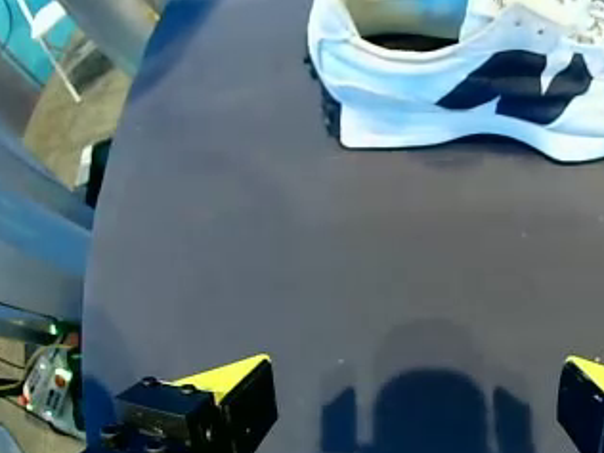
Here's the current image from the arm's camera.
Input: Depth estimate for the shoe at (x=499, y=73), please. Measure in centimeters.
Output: About 19.3 cm.
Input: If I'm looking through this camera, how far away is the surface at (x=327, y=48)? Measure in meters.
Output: Maybe 0.214 m.
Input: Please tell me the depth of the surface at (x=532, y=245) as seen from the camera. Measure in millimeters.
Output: 226 mm or so.
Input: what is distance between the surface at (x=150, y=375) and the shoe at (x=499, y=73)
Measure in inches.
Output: Close to 12.5 in.
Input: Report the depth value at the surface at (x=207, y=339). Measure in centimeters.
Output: Somewhere near 27.7 cm.
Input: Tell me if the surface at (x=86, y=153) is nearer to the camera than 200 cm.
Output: yes
